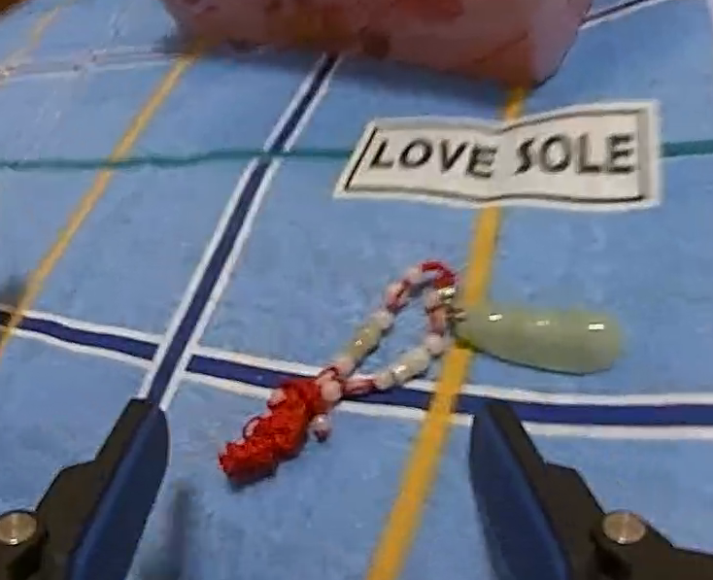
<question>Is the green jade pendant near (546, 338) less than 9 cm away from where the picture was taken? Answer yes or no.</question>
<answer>no</answer>
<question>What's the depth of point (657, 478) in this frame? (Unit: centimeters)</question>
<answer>10.8 cm</answer>
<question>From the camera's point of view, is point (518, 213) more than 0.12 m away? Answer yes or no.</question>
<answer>yes</answer>
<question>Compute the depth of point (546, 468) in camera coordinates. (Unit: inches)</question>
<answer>3.7 in</answer>
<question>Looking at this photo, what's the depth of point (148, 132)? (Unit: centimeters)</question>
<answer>23.9 cm</answer>
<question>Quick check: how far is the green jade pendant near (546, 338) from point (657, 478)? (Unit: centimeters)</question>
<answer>4.4 cm</answer>
